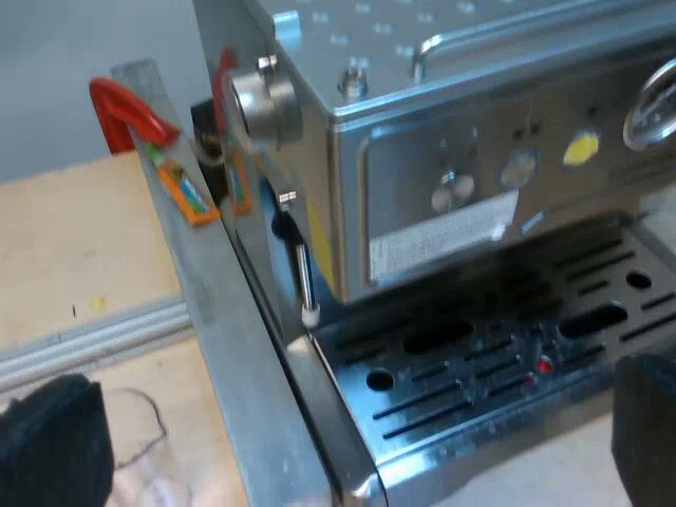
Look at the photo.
the point at (342, 338) depth (from camera): 46.9cm
the point at (522, 352) z-depth: 45.9cm
distance camera to the point at (569, 377): 44.5cm
the point at (305, 139) depth estimate: 24.7cm
